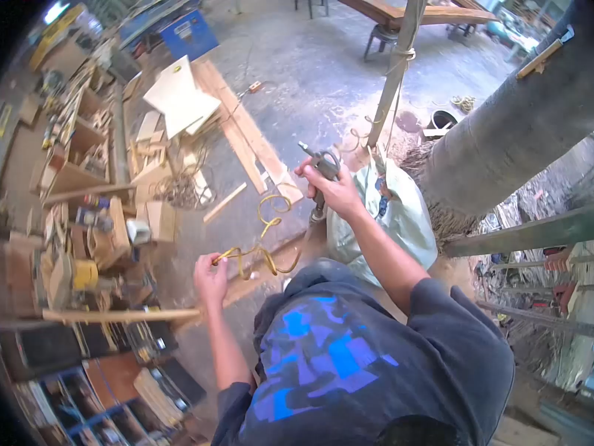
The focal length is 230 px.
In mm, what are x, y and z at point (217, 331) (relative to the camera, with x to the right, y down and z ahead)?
(-176, 228, 429)

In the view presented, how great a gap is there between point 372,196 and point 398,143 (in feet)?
2.969

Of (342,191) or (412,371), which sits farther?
(342,191)

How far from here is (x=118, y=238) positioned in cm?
129.2

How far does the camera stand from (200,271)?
48.0cm

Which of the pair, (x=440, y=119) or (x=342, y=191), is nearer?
(x=342, y=191)

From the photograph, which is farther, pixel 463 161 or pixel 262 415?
pixel 463 161

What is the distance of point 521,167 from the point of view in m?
0.565

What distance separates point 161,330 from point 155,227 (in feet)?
2.888

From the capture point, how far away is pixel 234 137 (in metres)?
1.836

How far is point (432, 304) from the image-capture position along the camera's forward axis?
10.40 inches

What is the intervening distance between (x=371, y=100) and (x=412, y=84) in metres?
0.601

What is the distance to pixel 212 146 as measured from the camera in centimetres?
189.7

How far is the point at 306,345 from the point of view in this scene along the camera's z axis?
1.019 feet

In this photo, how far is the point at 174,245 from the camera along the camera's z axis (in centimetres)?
169.0

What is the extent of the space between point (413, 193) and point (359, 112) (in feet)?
3.416

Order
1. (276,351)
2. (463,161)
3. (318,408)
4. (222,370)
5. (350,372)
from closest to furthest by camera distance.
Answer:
(318,408), (350,372), (276,351), (222,370), (463,161)

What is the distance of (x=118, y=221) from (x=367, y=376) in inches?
71.32

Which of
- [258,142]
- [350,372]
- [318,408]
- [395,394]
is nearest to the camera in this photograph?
[395,394]

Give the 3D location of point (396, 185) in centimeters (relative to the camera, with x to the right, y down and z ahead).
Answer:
(50.9, -20.0, 108.9)

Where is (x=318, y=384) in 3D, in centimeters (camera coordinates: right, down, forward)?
(2.1, 19.0, 21.9)

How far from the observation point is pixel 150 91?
2.101 meters

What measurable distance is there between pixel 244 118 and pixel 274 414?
6.982 ft
